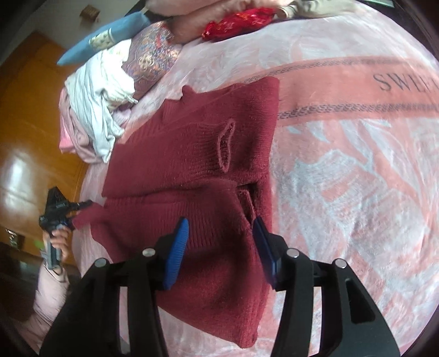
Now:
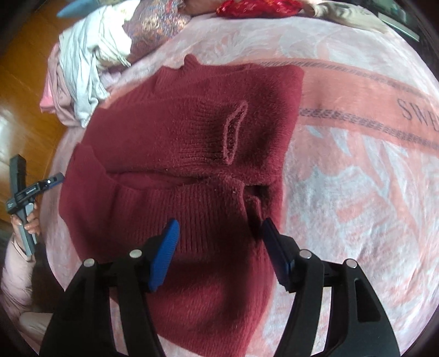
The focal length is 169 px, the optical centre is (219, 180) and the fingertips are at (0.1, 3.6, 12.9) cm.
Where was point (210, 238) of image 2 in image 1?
[214, 232]
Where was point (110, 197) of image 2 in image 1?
[139, 215]
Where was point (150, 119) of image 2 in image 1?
[162, 148]
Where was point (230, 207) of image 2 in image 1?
[228, 204]
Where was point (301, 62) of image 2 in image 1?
[278, 70]
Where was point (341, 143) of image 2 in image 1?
[318, 133]
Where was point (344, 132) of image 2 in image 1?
[320, 123]
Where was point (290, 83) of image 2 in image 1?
[266, 94]
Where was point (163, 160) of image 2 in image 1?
[177, 178]
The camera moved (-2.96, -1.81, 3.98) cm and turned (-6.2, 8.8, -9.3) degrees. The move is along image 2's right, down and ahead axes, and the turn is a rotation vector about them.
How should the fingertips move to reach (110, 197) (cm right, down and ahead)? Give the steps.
Same point in image 1: (139, 215)
Lens distortion: large, but it mostly cancels out here
Corrected for the turn = (139, 215) rotated by (6.2, -8.8, 9.3) degrees = (102, 182)
Shift in y = 182 - 197 = -15 px
Pixels from centre = 182 - 180 = 2 px
Depth = (focal length * move down - pixels from centre * move ahead) / shift = (169 * (-1.81) - 2 * 3.98) / (-15) = (-305.89 - 7.96) / (-15) = -313.85 / (-15) = 20.9 cm
Right of the camera: about -15.9 cm
Down from the camera: about 2.4 cm
Offset = (right, down, depth) - fingertips = (-15.9, 2.4, 20.9) - (0.1, 3.6, 12.9) = (-16.0, -1.2, 8.0) cm
Between the fingers? no
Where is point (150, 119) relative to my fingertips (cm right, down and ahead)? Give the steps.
Same point in image 1: (162, 148)
Lens distortion: too large to triangulate
Depth by eye: about 22.1 cm
Right of the camera: about -10.0 cm
Down from the camera: about -8.9 cm
Offset = (right, down, depth) - fingertips = (-10.0, -8.9, 22.1) - (0.1, 3.6, 12.9) = (-10.1, -12.5, 9.2) cm
Between the fingers? no
